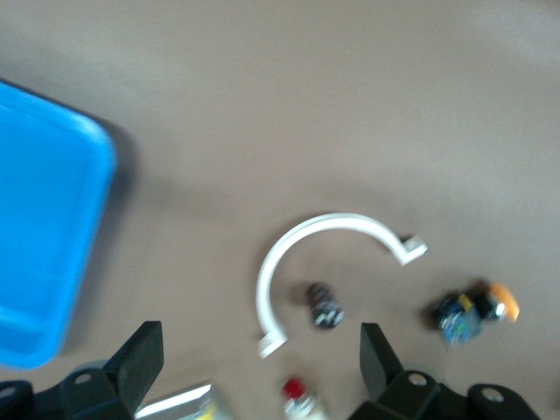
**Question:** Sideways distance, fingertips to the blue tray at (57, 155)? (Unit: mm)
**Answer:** I'd say 205 mm left.

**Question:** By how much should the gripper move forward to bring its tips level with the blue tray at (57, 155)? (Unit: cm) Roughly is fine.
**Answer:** Close to 17 cm.

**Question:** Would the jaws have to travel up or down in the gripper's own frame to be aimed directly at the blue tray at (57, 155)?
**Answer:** It's up.

